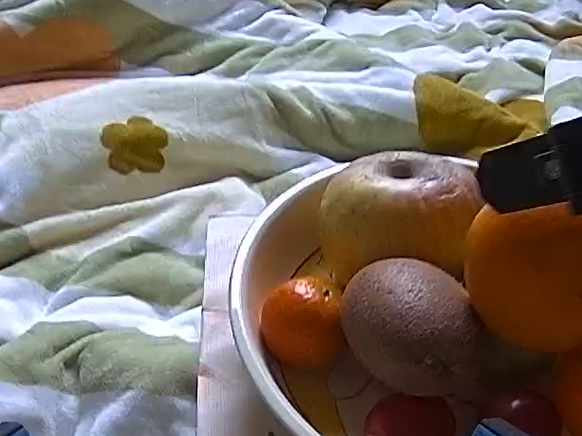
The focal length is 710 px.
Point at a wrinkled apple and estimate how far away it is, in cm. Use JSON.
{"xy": [392, 213], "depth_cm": 26.3}
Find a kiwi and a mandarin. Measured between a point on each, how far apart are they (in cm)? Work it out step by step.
Kiwi: pixel (407, 312), depth: about 22.2 cm
Mandarin: pixel (299, 322), depth: about 25.8 cm
Offset in the image plane: about 3.3 cm
Depth offset = 25.8 - 22.2 = 3.6 cm
Distance = sqrt(offset in the image plane^2 + depth offset^2) = sqrt(3.3^2 + 3.6^2) = 4.9 cm
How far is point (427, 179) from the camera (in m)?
0.273
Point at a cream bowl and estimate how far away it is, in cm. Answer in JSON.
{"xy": [251, 290], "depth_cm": 27.1}
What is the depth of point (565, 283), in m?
0.200
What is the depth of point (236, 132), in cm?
68.0
